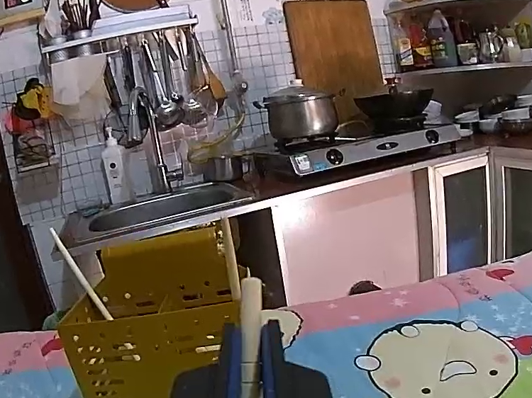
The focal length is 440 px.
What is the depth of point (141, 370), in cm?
31.4
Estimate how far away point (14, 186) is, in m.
1.508
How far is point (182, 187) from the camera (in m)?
1.645
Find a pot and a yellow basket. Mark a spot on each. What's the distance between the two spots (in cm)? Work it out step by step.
Pot: pixel (299, 113), depth ≈ 141.0 cm
Yellow basket: pixel (165, 290), depth ≈ 37.9 cm
Gap in the image plane ≈ 47.8 cm
Depth gap = 141.0 - 37.9 = 103.1 cm
Total distance = √(gap in the image plane² + depth gap²) = √(47.8² + 103.1²) = 113.6 cm
